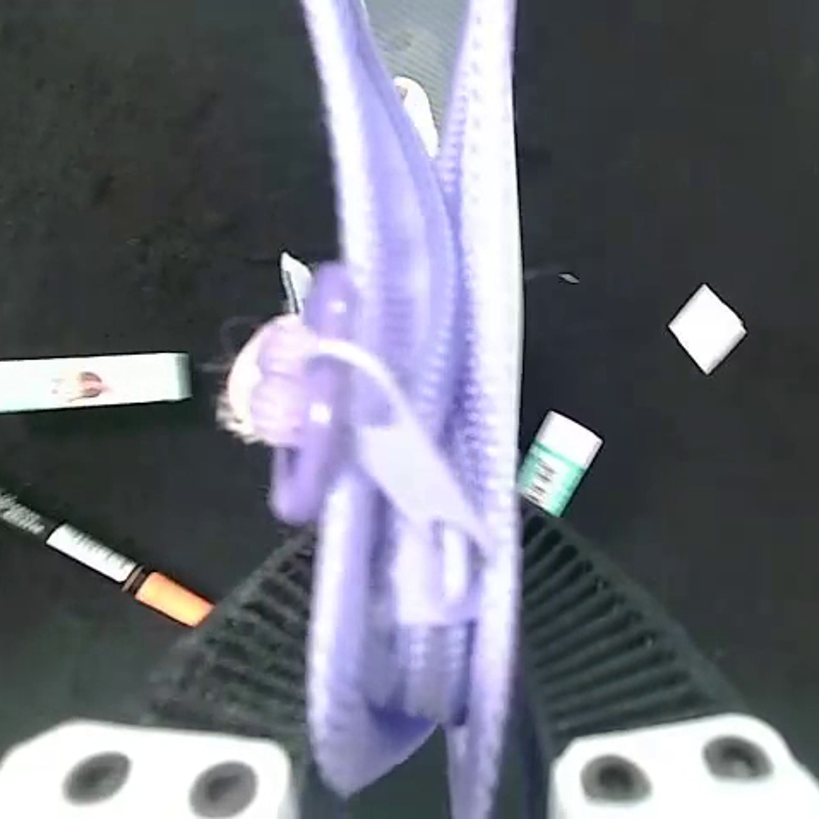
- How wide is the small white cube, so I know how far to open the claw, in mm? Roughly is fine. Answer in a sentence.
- The real-world width of the small white cube is close to 27 millimetres.
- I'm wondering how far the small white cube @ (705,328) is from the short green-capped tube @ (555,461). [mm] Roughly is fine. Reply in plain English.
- Straight-line distance, the short green-capped tube to the small white cube: 84 millimetres.
